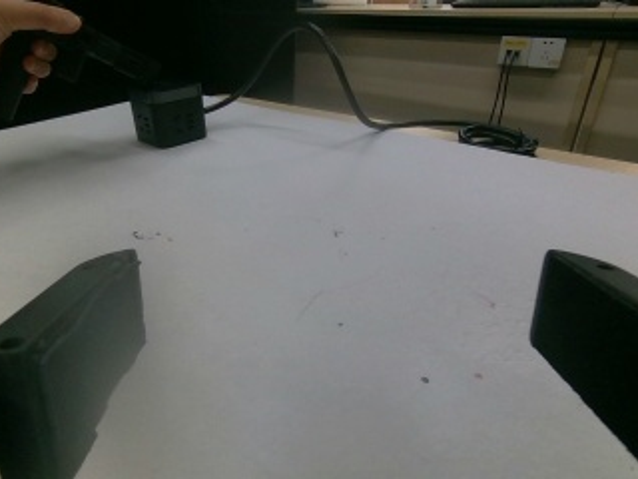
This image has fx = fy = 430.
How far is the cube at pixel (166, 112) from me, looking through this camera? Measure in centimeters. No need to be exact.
42 centimeters.

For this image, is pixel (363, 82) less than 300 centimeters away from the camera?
Yes.

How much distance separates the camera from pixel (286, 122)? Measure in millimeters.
507 millimeters.

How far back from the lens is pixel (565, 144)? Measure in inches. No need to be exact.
53 inches.

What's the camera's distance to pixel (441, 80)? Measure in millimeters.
1451 millimeters.

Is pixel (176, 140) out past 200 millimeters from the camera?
Yes.

